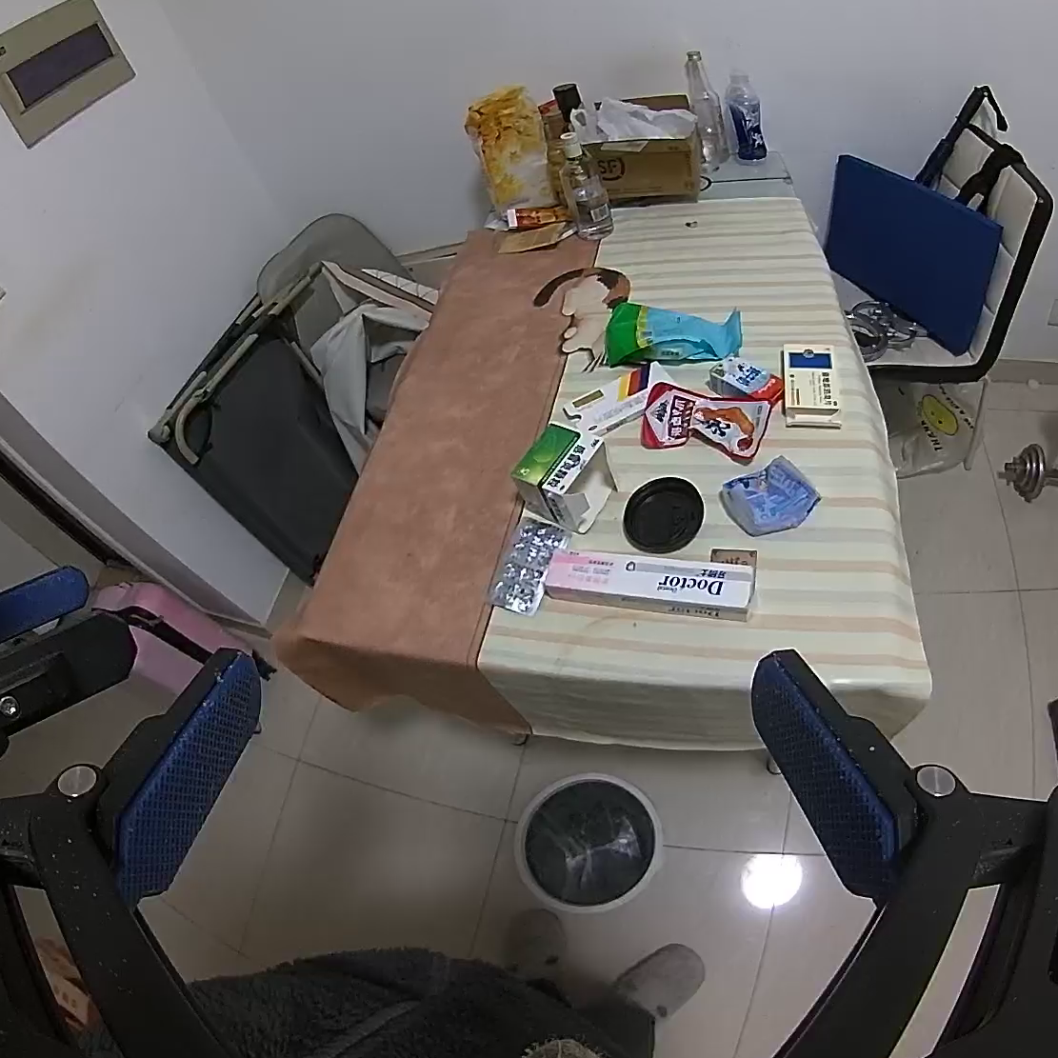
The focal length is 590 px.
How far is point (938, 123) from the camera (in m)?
0.83
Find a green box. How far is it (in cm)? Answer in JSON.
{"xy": [559, 475], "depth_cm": 60.2}
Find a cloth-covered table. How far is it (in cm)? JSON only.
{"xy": [826, 629], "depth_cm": 48.6}
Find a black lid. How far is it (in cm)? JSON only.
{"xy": [664, 515], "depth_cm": 61.8}
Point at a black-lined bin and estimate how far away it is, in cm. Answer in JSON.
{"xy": [589, 841], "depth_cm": 96.9}
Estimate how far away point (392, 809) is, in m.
1.17
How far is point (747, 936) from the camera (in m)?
0.80
